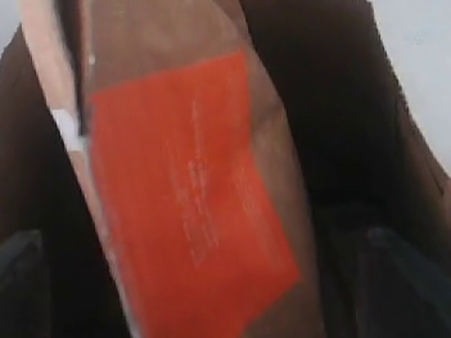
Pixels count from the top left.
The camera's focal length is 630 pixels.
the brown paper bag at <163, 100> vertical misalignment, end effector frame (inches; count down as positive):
-1
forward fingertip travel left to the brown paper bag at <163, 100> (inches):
1
